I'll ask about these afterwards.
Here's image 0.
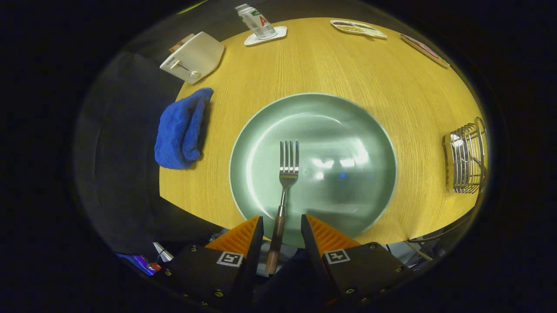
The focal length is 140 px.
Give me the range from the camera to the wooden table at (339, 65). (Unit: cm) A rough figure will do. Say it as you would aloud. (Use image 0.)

eighteen centimetres

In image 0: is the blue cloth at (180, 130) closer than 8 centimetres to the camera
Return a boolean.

false

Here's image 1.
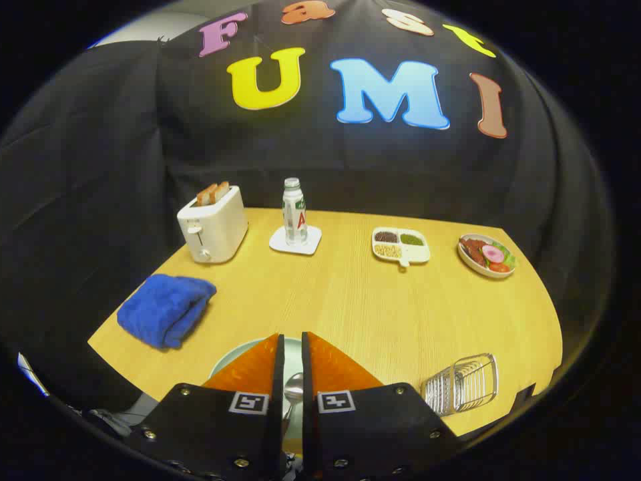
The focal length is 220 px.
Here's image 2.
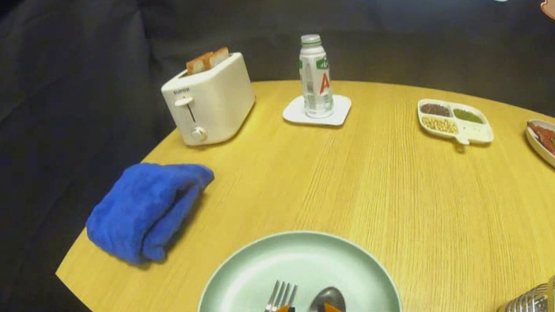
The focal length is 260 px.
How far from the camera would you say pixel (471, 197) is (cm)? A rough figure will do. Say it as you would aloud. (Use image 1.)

sixty-eight centimetres

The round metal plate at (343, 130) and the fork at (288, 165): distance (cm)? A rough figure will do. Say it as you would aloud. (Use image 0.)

eight centimetres

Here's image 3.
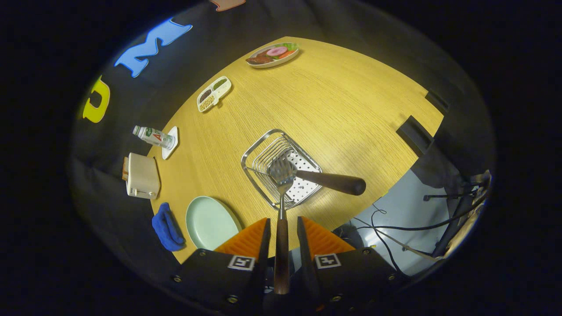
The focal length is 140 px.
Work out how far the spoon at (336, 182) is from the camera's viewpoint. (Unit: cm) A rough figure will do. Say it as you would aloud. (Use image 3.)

ten centimetres

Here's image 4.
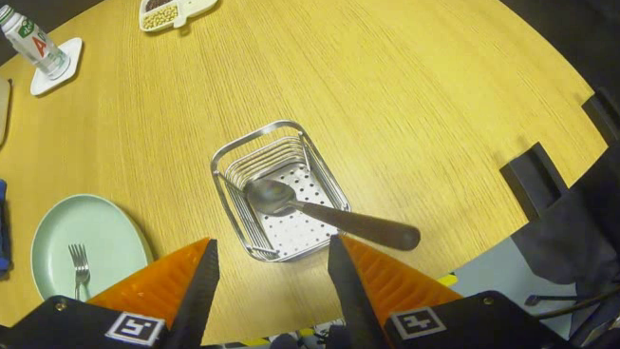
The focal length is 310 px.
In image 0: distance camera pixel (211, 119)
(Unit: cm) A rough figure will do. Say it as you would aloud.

twenty-six centimetres

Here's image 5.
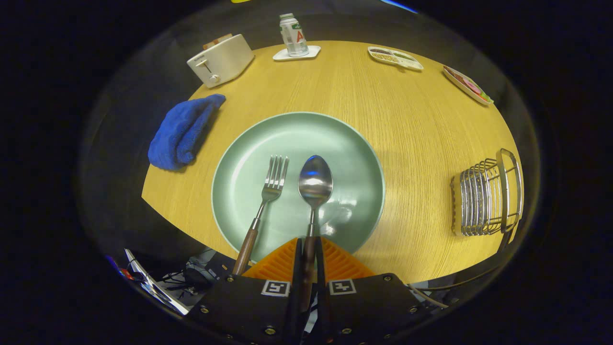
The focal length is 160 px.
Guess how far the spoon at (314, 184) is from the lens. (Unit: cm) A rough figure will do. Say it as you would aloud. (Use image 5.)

seventeen centimetres

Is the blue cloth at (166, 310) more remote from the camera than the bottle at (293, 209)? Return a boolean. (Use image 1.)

false

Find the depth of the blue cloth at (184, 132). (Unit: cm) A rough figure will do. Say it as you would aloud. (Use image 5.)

twenty centimetres

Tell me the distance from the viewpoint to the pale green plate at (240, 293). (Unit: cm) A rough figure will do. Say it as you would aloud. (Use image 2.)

twenty-four centimetres

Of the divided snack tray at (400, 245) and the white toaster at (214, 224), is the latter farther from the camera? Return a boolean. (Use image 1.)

false

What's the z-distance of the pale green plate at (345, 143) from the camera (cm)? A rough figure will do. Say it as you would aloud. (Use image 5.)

eighteen centimetres

